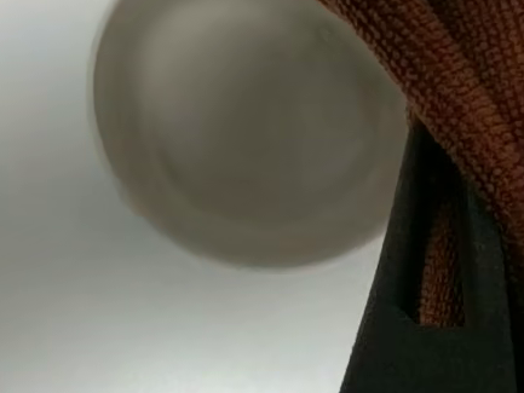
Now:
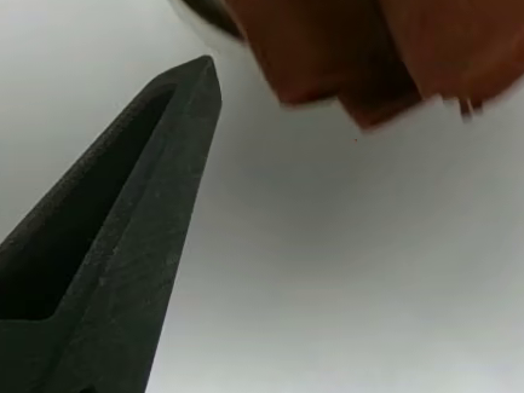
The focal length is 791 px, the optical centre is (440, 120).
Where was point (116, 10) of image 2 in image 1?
[68, 164]
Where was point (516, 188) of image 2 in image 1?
hidden
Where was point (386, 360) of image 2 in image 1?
out of view
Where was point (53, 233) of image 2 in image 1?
on the gripper
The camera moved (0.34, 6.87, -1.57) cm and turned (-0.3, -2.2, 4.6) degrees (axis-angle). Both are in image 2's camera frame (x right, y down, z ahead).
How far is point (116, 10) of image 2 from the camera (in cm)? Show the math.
Same point in image 1: (68, 164)
Lens distortion: small
Without the rotation = (68, 164) rotated by (0.3, 2.2, -4.6) degrees = (109, 187)
Shift in y = 187 − 10 = 177 px
Pixels from centre = 187 − 120 = 67 px
Depth = (focal length × move down − pixels from centre × move ahead) / shift = (791 × 6.87 − 67 × (-1.57)) / 177 = (5434.17 − (-105.19)) / 177 = 5539.36 / 177 = 31.3 cm
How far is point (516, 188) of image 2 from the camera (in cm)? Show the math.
Same point in image 1: hidden, so can't triangulate
Estimated depth ≈ 34.3 cm
